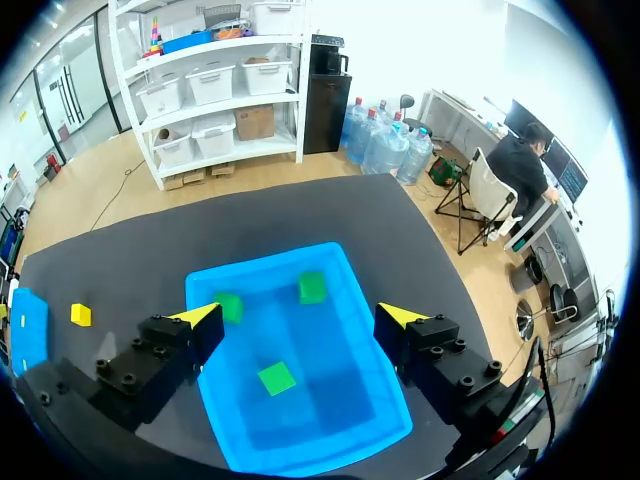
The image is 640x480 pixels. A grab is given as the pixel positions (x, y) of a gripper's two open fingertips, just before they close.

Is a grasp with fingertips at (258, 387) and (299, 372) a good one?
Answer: Yes

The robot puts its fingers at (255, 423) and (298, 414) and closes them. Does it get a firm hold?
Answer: No

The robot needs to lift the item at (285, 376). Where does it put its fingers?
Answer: [[257, 387], [298, 367]]

